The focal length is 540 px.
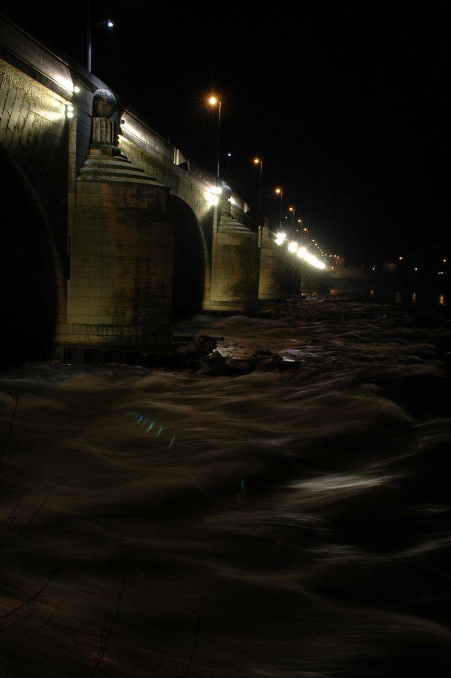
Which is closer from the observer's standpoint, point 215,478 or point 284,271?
point 215,478

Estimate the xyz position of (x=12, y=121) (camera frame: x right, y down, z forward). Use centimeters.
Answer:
(-424, -434, 1070)

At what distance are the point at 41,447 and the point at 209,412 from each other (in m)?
3.03

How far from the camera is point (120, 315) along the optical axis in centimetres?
1314

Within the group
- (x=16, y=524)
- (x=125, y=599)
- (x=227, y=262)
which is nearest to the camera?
(x=125, y=599)

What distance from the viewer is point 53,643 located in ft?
6.91

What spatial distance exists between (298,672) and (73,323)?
11715 mm

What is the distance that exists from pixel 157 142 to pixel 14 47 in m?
9.71

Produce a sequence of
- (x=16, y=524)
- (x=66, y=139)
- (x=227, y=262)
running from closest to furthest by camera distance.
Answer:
(x=16, y=524) → (x=66, y=139) → (x=227, y=262)

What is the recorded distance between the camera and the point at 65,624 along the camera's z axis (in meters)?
2.29

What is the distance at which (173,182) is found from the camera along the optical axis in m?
21.7

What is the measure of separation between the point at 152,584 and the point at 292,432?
16.1ft

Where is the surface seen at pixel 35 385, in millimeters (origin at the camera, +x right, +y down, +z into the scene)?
(-3512, 865, 9930)

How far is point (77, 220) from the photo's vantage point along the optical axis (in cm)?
1302

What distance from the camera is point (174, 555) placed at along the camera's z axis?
358cm

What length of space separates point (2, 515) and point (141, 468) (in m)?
1.92

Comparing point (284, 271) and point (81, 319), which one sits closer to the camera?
point (81, 319)

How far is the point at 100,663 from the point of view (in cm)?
203

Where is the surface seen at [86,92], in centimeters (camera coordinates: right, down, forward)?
(-343, -611, 1332)

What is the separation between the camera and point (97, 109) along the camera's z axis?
1364 cm

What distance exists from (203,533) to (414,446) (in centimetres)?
358

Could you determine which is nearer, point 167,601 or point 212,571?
point 167,601

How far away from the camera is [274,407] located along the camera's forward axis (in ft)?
29.9
